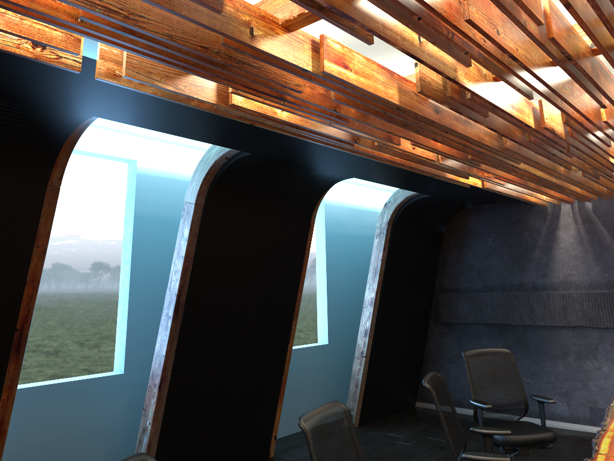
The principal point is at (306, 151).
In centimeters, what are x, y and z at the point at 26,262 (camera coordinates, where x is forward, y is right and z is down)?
(387, -206, 81)

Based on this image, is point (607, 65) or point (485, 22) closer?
point (485, 22)

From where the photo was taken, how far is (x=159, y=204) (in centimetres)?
604

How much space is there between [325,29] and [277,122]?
0.73 m

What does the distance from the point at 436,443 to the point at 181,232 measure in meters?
4.15

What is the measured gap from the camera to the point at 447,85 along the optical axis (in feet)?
10.0

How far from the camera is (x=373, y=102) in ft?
10.5

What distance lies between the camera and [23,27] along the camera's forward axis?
2.22m

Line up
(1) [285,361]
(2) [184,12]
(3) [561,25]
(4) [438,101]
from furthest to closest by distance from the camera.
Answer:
(1) [285,361], (4) [438,101], (3) [561,25], (2) [184,12]

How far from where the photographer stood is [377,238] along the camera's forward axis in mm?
7444

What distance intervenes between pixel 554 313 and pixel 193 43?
22.4 ft

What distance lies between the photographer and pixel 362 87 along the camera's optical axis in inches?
113

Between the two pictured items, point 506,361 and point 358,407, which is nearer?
point 506,361

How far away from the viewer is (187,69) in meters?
2.59

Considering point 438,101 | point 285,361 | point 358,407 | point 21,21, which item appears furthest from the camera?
point 358,407

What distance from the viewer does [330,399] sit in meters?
7.60

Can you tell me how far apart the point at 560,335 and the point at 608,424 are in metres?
3.42

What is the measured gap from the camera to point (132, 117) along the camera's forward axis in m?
3.65

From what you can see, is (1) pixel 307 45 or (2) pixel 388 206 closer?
(1) pixel 307 45

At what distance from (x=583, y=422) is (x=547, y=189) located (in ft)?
10.3

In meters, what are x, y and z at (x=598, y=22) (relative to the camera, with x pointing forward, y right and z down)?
(2.41, 1.34, -0.59)

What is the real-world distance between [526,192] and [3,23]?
19.3 ft

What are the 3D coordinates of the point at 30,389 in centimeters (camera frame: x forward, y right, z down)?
(469, -247, 212)
